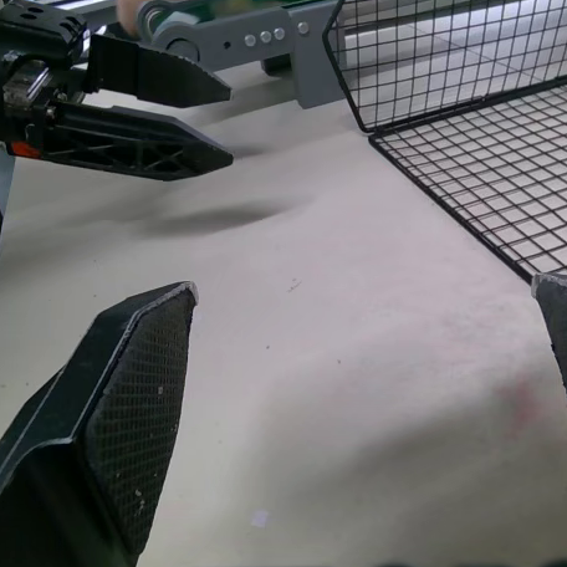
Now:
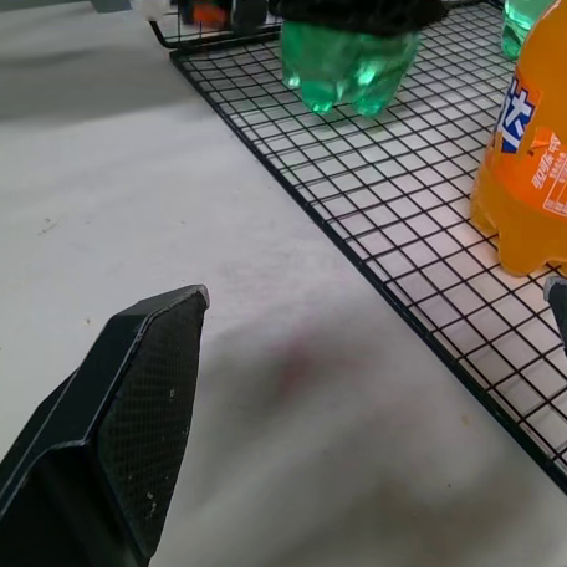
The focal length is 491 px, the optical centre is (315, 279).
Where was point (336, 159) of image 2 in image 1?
[534, 221]
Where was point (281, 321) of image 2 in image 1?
[505, 367]
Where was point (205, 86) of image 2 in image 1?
[403, 162]
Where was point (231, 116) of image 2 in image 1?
[430, 187]
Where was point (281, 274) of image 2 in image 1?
[498, 325]
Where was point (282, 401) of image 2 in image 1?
[518, 438]
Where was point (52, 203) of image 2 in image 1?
[295, 265]
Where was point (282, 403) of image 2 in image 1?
[518, 440]
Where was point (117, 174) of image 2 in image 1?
[342, 241]
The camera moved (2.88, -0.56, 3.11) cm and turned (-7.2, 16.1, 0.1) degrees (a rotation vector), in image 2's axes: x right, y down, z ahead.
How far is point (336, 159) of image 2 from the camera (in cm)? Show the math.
Match in image 1: (534, 221)
Lens distortion: small
Corrected for the turn = (534, 221) rotated by (7.2, -16.1, -0.1) degrees = (386, 164)
Disparity in x = 386 − 336 = 50 px
Pixels from centre = 386 − 315 = 71 px
Depth = (focal length × move right − pixels from centre × move ahead) ÷ disparity = (491 × 2.88 − 71 × 3.11) ÷ 50 = (1414.08 − 220.81) ÷ 50 = 1193.27 ÷ 50 = 23.9 cm
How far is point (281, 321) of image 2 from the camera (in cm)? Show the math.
Match in image 1: (505, 367)
Lens distortion: small
Corrected for the turn = (505, 367) rotated by (7.2, -16.1, -0.1) degrees = (357, 300)
Disparity in x = 357 − 281 = 76 px
Pixels from centre = 357 − 315 = 42 px
Depth = (focal length × move right − pixels from centre × move ahead) ÷ disparity = (491 × 2.88 − 42 × 3.11) ÷ 76 = (1414.08 − 130.62) ÷ 76 = 1283.46 ÷ 76 = 16.9 cm
